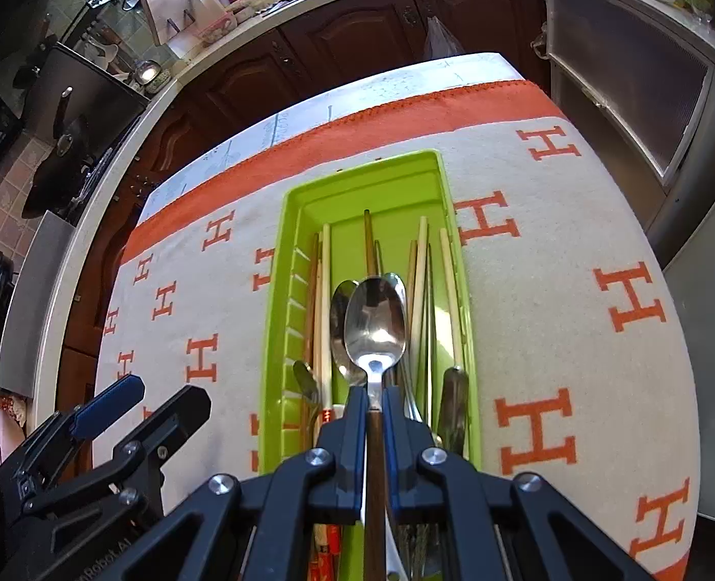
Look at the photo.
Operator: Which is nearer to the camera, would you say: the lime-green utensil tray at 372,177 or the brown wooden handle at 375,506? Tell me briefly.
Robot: The brown wooden handle is in front.
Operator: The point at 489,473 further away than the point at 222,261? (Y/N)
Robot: N.
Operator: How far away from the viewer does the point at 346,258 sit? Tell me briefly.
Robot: It's roughly 0.231 m from the lens.
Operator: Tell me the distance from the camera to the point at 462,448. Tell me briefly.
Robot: About 0.122 m from the camera.
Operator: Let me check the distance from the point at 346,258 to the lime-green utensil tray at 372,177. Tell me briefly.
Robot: Just about 0.063 m.
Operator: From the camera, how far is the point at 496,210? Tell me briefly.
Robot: It's about 0.205 m away.
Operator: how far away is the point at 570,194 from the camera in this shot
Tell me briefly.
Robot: Approximately 0.186 m.
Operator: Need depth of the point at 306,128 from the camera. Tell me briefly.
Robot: Maybe 0.359 m.
